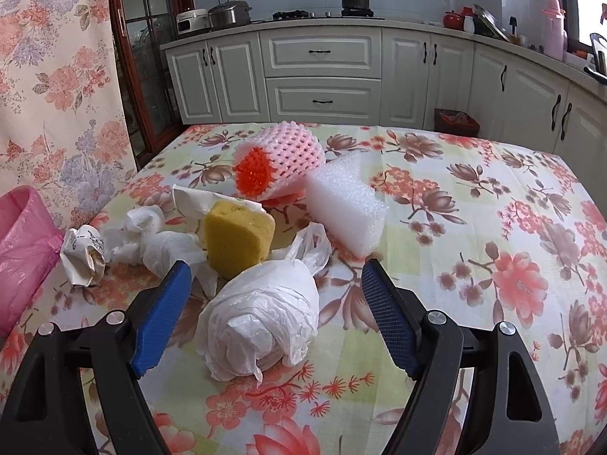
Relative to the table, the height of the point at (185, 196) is 58 mm.
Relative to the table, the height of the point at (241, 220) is 69 mm.
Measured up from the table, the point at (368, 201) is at 51 mm.
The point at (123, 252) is 26 mm above the table.
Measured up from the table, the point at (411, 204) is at 0 mm.
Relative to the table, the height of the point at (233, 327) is 77 mm.
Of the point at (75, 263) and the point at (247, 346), the point at (247, 346) is higher.
